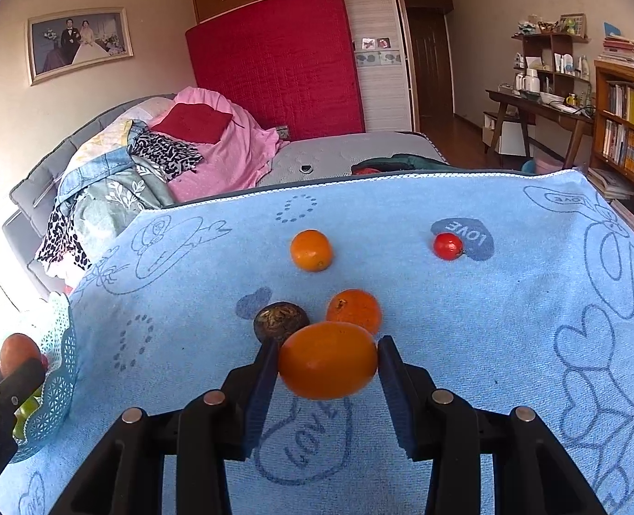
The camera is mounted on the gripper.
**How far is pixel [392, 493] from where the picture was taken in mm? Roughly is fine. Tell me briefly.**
Roughly 110 millimeters.

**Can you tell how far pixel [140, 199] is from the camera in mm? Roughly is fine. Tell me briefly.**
Somewhere near 822 millimeters.

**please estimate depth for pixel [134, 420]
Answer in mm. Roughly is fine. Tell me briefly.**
It's about 59 millimeters away.

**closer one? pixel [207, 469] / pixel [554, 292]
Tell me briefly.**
Pixel [207, 469], by the look of it.

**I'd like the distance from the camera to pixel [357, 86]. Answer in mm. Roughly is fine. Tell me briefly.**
The camera is 2482 millimeters from pixel [357, 86].

